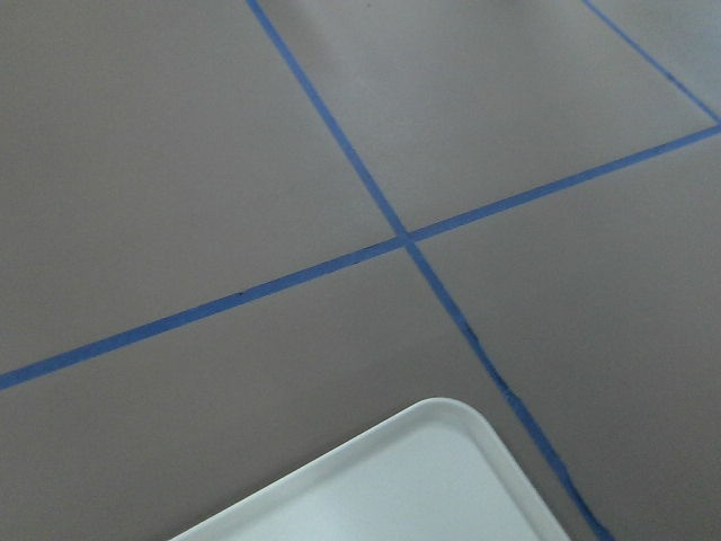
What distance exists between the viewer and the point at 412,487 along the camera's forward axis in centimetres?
31.2

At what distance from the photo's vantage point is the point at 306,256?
1.270ft

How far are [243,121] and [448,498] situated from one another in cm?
33.3

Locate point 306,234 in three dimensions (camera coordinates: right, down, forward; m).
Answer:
(-0.041, -0.029, 0.396)

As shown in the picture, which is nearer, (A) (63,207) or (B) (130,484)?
(B) (130,484)

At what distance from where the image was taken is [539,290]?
402 mm

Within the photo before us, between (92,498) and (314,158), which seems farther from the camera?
(314,158)

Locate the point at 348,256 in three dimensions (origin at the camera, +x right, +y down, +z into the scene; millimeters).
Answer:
(-9, -13, 392)

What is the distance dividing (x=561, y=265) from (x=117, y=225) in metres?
0.34

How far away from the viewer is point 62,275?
0.35m

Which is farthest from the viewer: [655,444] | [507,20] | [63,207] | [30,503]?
[507,20]

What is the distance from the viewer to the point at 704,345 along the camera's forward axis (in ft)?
1.31

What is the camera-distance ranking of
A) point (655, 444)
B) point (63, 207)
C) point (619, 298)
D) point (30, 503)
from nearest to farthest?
point (30, 503) < point (655, 444) < point (63, 207) < point (619, 298)

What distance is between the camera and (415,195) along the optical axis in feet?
1.42

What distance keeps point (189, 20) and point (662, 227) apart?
477 mm

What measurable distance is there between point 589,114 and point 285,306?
0.37 metres

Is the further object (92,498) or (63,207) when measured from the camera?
(63,207)

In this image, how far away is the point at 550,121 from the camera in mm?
508

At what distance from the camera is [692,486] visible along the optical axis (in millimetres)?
340

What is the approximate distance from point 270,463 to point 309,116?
11.55 inches

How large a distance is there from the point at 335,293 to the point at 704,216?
1.145ft

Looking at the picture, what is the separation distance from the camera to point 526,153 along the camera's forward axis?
479 mm

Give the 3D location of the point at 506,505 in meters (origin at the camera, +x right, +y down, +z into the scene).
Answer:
(0.087, 0.139, 0.314)
